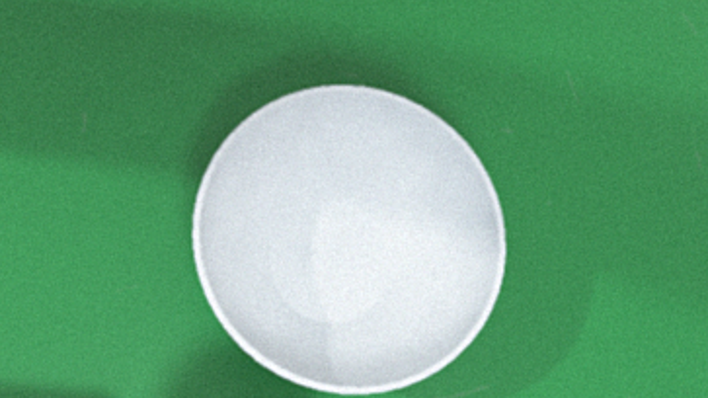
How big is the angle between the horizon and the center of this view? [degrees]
71 degrees
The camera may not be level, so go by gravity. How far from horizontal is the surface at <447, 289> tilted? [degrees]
55 degrees
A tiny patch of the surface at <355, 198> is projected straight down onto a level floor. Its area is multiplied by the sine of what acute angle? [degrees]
49 degrees
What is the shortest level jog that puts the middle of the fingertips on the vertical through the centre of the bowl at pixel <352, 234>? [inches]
6 inches
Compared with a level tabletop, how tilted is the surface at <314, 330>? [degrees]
41 degrees
